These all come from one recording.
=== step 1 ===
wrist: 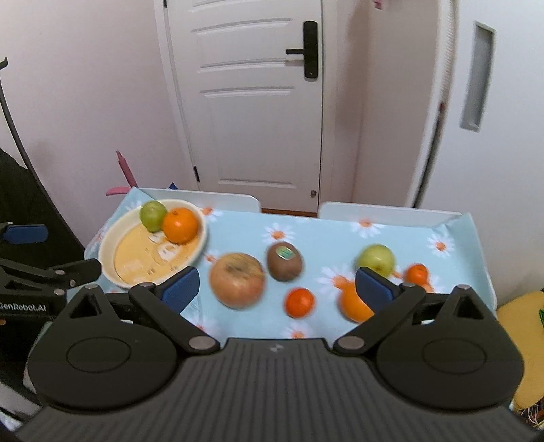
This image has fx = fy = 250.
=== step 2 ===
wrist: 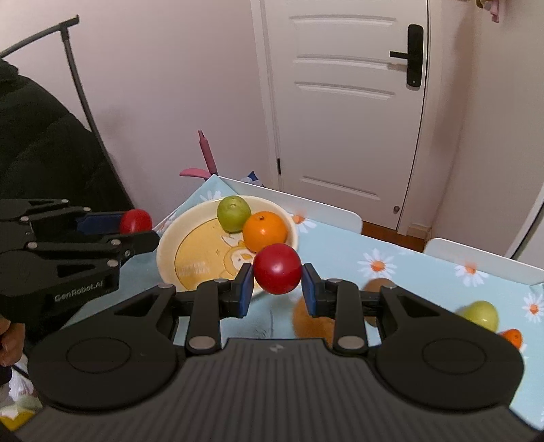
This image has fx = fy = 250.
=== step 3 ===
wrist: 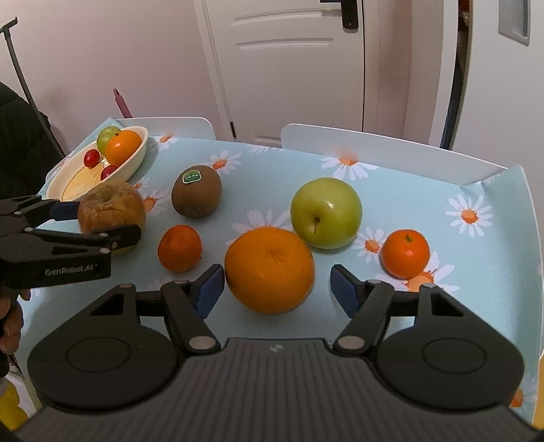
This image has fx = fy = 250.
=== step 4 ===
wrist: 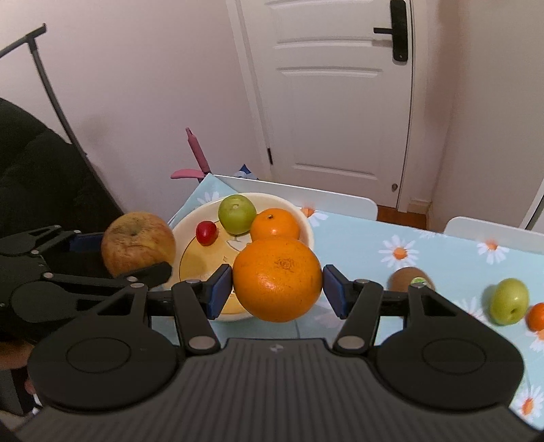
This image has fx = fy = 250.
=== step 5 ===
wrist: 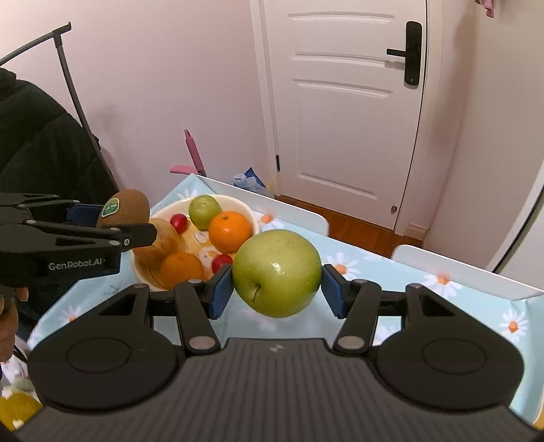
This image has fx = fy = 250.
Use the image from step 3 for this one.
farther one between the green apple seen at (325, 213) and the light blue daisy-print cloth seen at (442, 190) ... the light blue daisy-print cloth
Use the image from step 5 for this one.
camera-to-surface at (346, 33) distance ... 0.87 m
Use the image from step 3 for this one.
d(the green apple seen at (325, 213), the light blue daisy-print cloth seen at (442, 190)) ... 0.15 m
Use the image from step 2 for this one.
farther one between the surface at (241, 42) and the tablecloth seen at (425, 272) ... the surface at (241, 42)
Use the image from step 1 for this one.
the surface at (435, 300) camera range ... 0.08 m
